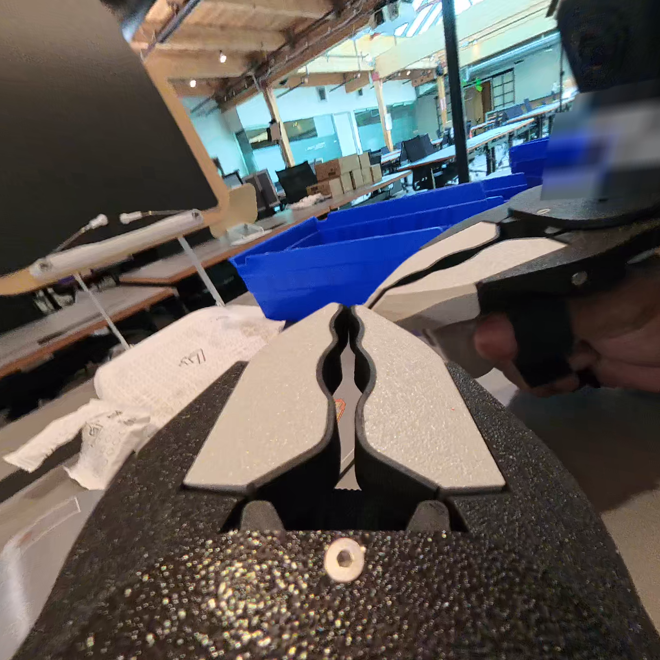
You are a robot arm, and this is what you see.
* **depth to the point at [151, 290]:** 170 cm
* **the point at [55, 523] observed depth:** 20 cm
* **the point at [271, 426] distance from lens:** 7 cm
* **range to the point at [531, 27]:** 489 cm
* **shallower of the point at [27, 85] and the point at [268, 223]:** the point at [27, 85]
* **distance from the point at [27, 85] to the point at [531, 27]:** 709 cm
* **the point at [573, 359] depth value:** 17 cm
